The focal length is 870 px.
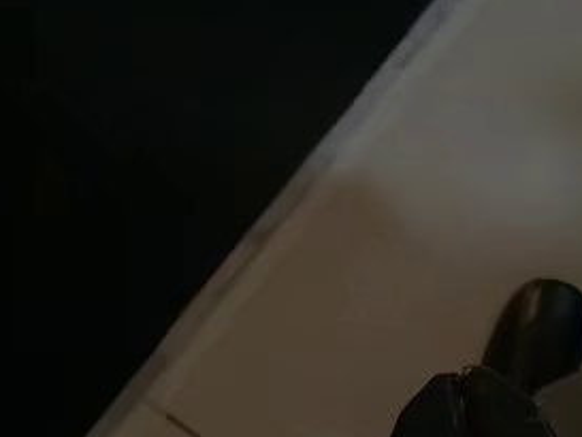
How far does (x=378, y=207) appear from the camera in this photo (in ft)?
2.15

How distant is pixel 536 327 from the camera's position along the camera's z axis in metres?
0.62

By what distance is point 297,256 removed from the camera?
65.8 cm

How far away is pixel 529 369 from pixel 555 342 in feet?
0.09

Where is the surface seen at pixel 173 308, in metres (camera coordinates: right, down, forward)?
(-0.085, 0.067, 0.663)

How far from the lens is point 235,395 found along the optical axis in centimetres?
65.8

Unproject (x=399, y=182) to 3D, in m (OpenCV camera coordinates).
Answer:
(0.082, -0.027, 0.653)

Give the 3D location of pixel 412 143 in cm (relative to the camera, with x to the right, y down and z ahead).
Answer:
(9.1, -5.5, 65.3)

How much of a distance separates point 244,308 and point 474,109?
0.743ft

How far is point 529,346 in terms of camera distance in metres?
0.62

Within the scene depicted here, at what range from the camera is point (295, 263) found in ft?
2.16

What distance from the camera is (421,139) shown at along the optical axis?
0.65 m

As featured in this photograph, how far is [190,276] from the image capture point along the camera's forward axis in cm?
66.3

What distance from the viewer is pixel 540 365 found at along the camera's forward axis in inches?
24.12
